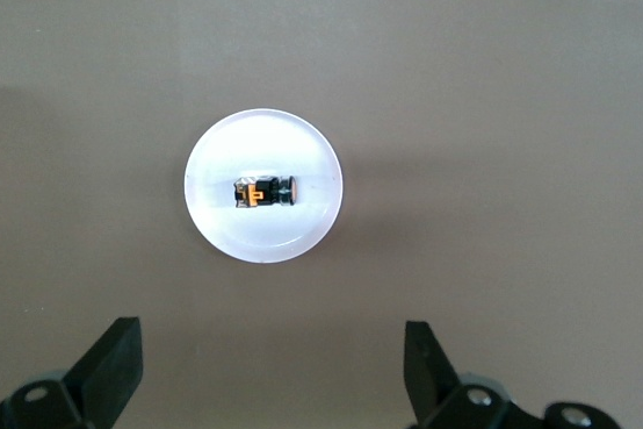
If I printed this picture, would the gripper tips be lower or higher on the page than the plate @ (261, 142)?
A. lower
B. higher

A

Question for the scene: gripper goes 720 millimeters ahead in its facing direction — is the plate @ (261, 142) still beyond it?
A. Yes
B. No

B

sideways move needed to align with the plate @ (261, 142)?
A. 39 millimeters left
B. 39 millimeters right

A

